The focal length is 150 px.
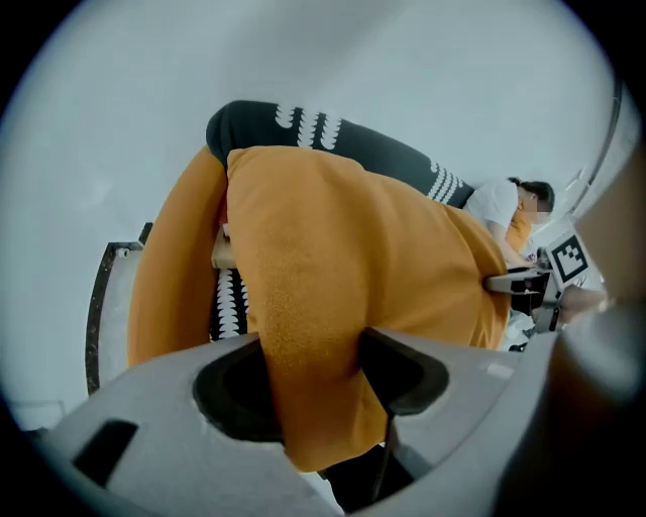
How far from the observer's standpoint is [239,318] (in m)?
0.303

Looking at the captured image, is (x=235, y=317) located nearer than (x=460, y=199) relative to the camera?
Yes

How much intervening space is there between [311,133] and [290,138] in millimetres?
60

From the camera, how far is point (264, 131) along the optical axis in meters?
0.319

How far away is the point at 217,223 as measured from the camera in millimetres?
318

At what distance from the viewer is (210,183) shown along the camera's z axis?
29.2cm

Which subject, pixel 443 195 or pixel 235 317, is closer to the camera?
pixel 235 317

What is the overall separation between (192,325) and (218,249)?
0.579ft

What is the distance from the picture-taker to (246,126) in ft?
0.975

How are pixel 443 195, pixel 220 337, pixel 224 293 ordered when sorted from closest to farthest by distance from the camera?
pixel 220 337, pixel 224 293, pixel 443 195

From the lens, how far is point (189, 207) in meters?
0.240

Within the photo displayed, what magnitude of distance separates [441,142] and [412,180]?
213mm

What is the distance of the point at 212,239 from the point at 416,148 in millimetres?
745

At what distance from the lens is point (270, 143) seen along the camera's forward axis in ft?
1.126

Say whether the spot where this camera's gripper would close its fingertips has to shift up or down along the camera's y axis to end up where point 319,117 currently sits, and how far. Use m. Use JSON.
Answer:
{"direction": "up", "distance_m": 0.437}

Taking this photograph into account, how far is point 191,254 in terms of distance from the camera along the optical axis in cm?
22.7

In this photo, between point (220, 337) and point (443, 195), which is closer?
point (220, 337)

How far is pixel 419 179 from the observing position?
0.534 meters

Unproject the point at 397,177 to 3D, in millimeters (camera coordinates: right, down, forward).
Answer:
(282, -301, 511)

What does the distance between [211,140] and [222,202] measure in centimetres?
17.6

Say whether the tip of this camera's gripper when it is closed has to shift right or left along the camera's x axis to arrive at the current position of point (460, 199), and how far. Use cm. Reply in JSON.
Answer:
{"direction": "right", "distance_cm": 77.3}

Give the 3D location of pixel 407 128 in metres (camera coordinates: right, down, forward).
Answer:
(0.294, -0.446, 0.400)

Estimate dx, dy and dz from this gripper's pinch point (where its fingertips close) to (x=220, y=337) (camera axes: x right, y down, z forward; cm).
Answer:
(-23.0, 12.4, 16.0)

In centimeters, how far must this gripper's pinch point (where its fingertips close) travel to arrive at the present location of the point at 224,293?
32.6

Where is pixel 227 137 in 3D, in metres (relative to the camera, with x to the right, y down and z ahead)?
(-0.248, -0.307, 0.297)

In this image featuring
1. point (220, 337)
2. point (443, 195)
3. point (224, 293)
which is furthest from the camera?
point (443, 195)

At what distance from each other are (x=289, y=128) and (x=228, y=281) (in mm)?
427
